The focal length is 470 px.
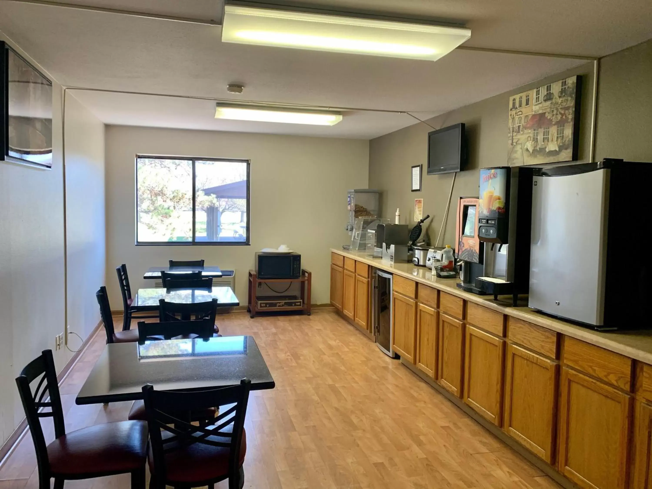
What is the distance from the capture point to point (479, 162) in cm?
422

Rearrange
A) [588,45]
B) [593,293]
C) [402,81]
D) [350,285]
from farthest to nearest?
[350,285]
[402,81]
[588,45]
[593,293]

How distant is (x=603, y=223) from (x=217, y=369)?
1.98m

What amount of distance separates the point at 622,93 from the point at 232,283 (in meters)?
5.02

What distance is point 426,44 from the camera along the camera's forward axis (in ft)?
8.39

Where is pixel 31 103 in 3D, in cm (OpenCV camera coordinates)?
(-196, -94, 311)

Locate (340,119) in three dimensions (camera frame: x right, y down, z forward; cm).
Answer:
(15, -130, 489)

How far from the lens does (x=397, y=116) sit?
5.04m

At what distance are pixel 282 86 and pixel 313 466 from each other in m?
2.82

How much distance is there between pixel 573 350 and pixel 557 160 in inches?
57.8

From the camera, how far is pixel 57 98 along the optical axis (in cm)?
385

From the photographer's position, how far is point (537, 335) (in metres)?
2.61

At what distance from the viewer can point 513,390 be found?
2.83 metres

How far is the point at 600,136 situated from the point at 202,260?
450 centimetres

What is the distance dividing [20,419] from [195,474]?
186 cm

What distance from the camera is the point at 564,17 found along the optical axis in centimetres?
235

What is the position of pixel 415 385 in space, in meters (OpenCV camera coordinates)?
(0.76, 1.21, 4.01)

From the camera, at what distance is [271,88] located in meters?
3.89

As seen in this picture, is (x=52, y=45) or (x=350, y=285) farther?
(x=350, y=285)

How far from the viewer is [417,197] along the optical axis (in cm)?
539

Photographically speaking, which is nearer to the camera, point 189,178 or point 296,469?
point 296,469

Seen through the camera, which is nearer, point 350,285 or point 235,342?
point 235,342

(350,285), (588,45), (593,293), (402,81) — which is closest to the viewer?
(593,293)
